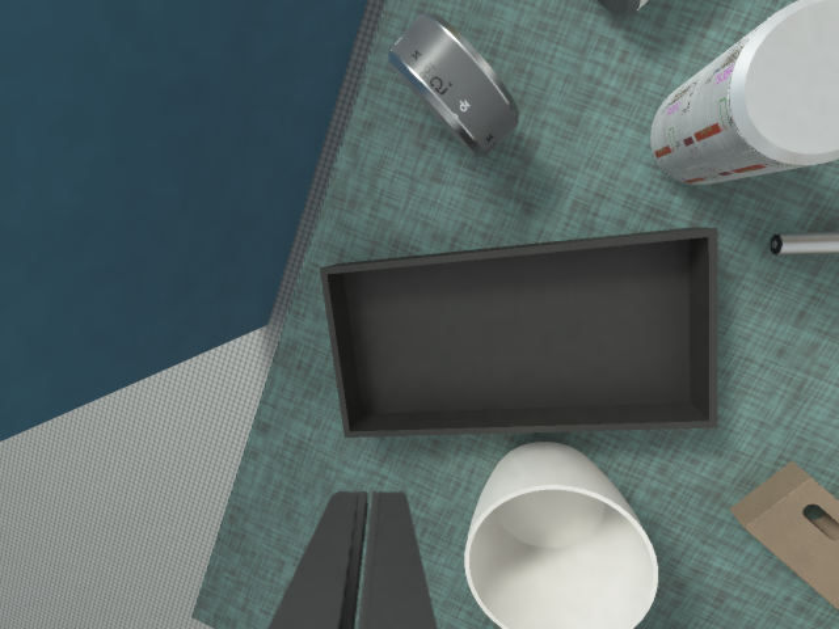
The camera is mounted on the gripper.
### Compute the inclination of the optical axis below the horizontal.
75°

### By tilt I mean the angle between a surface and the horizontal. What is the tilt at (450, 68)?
2°

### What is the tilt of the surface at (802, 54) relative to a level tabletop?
0°

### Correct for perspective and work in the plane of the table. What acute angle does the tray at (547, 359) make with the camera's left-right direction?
6°

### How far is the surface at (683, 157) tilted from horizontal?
90°

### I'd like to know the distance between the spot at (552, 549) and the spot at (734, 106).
33 centimetres

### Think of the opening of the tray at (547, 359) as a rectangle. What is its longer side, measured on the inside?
25 centimetres

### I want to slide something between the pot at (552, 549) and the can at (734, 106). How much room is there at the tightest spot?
19 centimetres

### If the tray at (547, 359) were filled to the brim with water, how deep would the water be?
3 centimetres

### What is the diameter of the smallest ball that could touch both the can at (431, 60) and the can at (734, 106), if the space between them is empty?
9 centimetres

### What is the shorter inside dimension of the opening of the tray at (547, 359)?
12 centimetres

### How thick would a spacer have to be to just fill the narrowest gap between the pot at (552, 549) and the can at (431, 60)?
20 centimetres

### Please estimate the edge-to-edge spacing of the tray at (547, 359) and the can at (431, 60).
6 centimetres

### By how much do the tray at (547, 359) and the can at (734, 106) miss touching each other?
3 centimetres

